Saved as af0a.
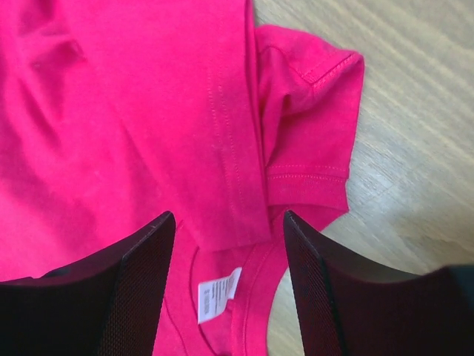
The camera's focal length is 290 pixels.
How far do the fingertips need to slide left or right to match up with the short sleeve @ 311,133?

Right 5.1 centimetres

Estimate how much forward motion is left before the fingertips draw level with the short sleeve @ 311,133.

5.6 centimetres

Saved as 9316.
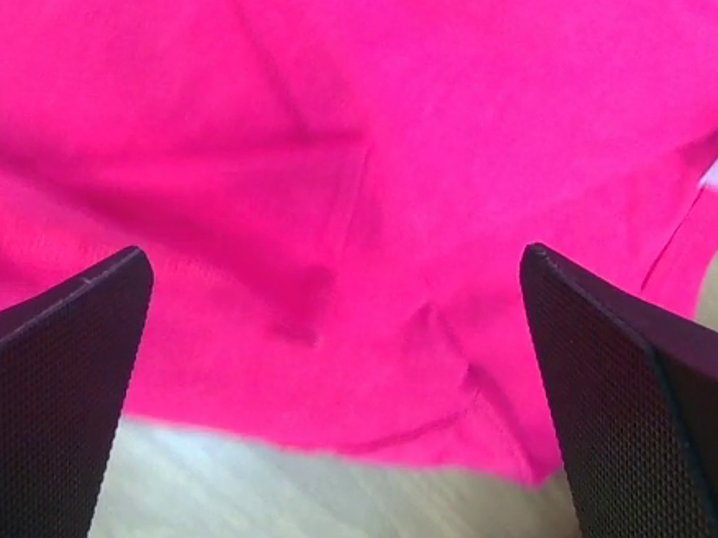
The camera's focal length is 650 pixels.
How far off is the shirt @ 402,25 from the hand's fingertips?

9.7 centimetres

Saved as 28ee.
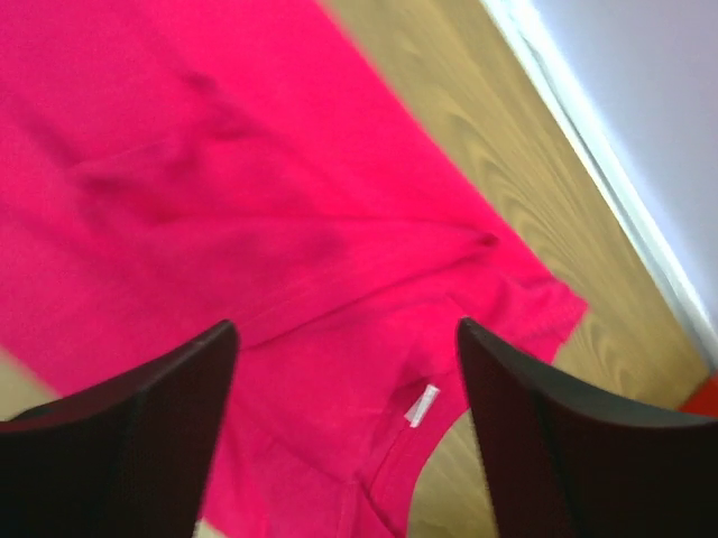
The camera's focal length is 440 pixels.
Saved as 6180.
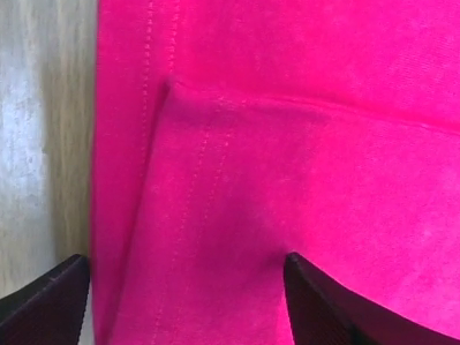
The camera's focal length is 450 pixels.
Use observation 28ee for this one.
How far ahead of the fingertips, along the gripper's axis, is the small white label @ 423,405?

3.0 centimetres

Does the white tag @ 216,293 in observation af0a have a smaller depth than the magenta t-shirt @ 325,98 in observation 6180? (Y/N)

N

